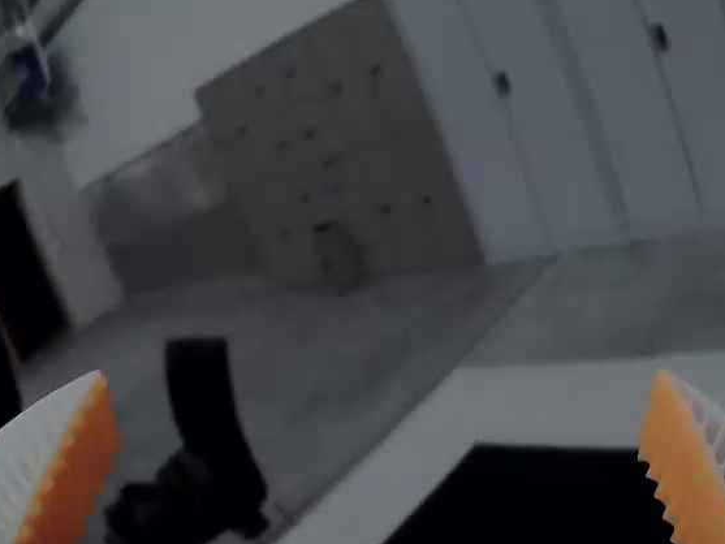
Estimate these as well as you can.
Question: Which one is farther, camera-wise: the point at (372,434) or the point at (612,253)?
A: the point at (612,253) B: the point at (372,434)
Answer: A

Question: Depth-wise, the point at (526,323) or the point at (270,264): which comes first?
A: the point at (270,264) B: the point at (526,323)
Answer: B

Question: Is the point at (503,405) less than 0.93 m from the camera?
A: No B: Yes
Answer: A

Question: Is the point at (280,4) nearer the camera than the point at (154,510), or is it the reverse?
A: the point at (154,510) B: the point at (280,4)
Answer: A

Question: How far apart, point to point, are the point at (154,510) and the point at (280,4)?
A: 3.56 m B: 6.99 m
Answer: A

Question: Give the 3D distance separating the point at (526,323) and the point at (372,434).
A: 1.53 m B: 0.93 m
Answer: B

